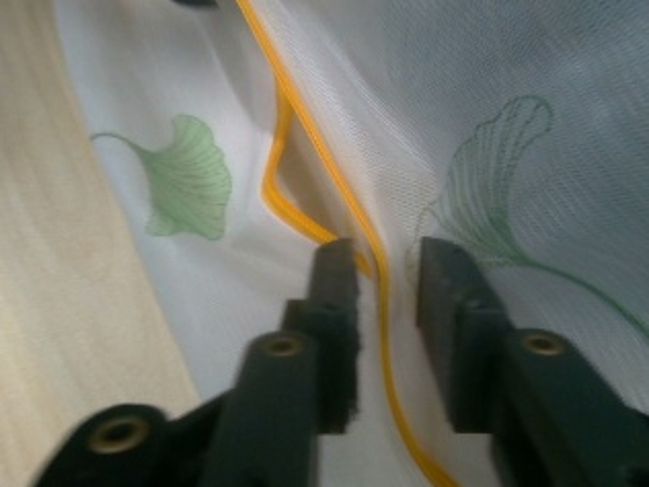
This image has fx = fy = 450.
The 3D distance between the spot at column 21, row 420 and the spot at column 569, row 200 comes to 17.2 cm.
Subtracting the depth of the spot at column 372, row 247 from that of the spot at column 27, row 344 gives 2.5 cm.
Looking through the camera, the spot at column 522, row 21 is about 11.4 cm away.
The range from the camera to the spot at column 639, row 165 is 11.1 cm.
